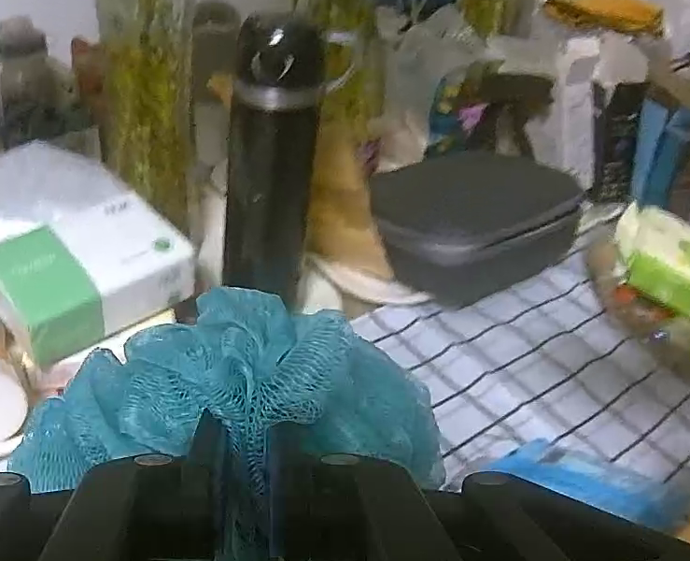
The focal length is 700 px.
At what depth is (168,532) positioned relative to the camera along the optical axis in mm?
94

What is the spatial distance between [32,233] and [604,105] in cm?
60.5

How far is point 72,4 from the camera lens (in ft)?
2.973

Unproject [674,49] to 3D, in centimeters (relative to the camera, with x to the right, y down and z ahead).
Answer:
(50.5, -33.8, 91.8)

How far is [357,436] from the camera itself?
5.38 inches

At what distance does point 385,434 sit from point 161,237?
0.365 meters

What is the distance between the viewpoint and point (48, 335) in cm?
41.5

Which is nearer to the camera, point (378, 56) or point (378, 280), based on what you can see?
point (378, 280)

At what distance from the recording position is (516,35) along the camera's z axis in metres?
0.909

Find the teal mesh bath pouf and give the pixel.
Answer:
(246,381)

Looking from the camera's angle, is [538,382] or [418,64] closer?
[538,382]

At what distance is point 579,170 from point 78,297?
22.77 inches

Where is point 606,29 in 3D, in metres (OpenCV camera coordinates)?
(0.370, -0.339, 0.868)

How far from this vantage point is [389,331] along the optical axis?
1.856ft

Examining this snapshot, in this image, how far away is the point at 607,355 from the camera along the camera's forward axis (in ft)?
1.866

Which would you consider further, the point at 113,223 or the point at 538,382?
the point at 538,382

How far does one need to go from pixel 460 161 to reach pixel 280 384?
578mm

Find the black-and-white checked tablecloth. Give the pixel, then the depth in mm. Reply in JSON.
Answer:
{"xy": [518, 353], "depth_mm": 558}

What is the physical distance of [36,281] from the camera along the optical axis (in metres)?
0.423
